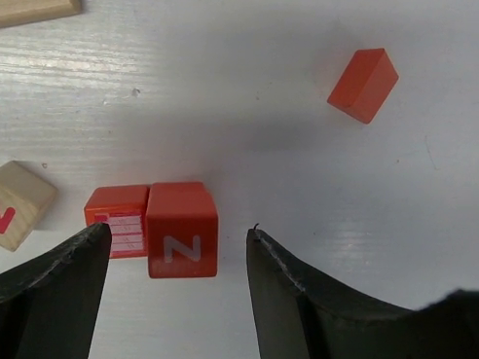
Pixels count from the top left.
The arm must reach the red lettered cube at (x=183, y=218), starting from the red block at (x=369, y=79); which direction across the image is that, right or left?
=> left
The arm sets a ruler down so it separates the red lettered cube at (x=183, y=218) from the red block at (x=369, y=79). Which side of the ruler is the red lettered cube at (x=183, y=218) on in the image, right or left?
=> left
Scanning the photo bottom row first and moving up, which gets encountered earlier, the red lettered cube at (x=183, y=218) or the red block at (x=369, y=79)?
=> the red lettered cube
